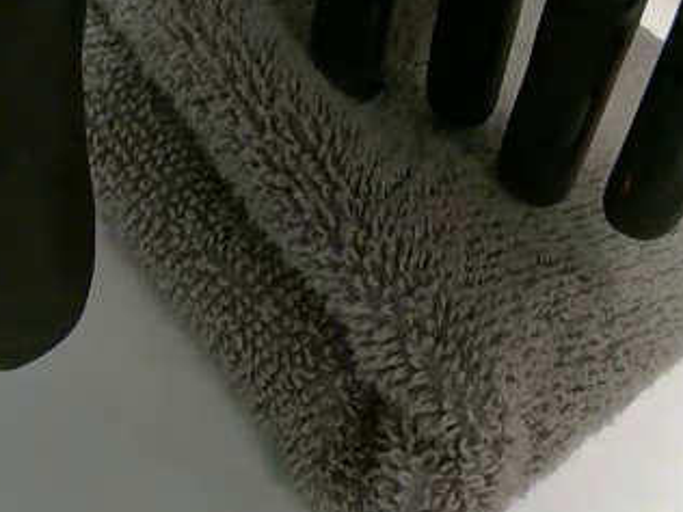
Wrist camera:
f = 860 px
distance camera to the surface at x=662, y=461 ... 246 mm.
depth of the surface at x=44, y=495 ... 171 mm.
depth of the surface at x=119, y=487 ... 177 mm.
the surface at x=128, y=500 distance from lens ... 176 mm.
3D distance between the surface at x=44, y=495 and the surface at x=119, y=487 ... 15 mm.
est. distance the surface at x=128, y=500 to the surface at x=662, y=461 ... 156 mm.
